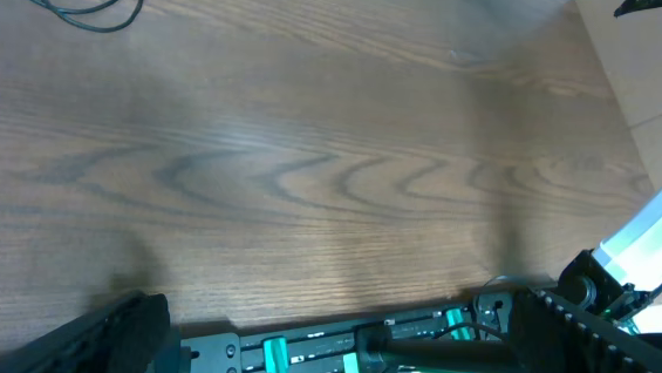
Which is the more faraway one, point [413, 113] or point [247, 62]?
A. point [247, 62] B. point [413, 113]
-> B.
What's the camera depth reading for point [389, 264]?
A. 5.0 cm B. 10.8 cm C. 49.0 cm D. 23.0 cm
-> C.
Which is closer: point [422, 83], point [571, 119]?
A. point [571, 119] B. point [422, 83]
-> B.
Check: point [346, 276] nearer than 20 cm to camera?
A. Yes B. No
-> B.
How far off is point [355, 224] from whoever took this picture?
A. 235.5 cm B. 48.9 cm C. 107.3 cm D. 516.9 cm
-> B.
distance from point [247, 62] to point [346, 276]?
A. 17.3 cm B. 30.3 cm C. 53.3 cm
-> B.
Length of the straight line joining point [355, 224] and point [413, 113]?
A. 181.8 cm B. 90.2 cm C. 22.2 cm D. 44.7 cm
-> C.
